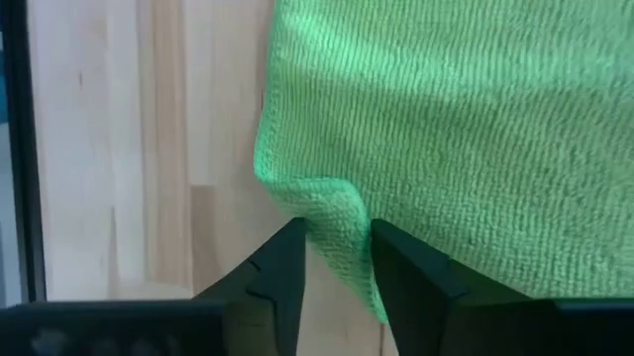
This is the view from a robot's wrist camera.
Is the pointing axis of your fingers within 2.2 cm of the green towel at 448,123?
No
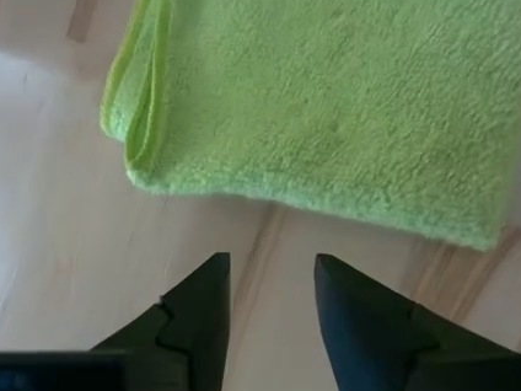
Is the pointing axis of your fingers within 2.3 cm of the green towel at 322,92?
No
